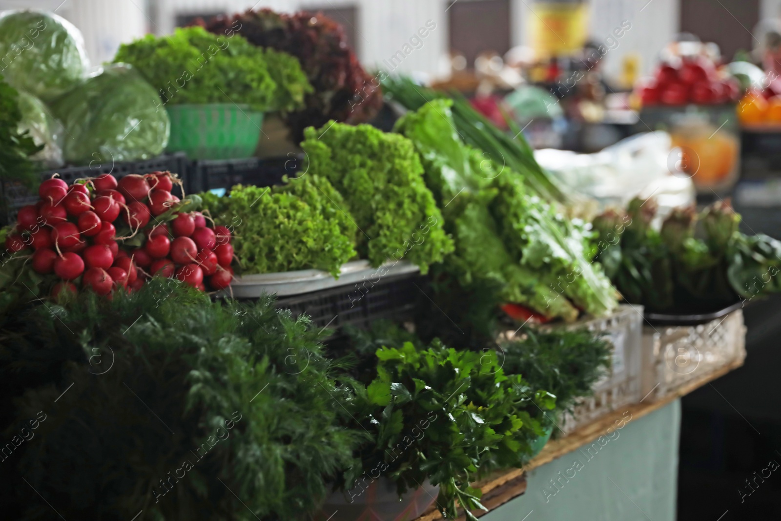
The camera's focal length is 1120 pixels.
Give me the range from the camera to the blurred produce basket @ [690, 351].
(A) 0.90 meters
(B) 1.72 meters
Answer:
B
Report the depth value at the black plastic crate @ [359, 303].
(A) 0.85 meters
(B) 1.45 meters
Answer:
B
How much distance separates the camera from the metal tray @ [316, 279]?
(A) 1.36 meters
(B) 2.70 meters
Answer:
A
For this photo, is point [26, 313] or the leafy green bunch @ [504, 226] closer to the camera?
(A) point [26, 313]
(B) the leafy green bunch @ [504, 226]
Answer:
A
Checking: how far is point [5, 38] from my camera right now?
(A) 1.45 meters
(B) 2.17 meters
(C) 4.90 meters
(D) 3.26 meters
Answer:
A
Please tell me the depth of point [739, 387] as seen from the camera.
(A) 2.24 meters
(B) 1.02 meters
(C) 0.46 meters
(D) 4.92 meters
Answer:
A
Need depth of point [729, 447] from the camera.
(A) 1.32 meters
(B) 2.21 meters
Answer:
B
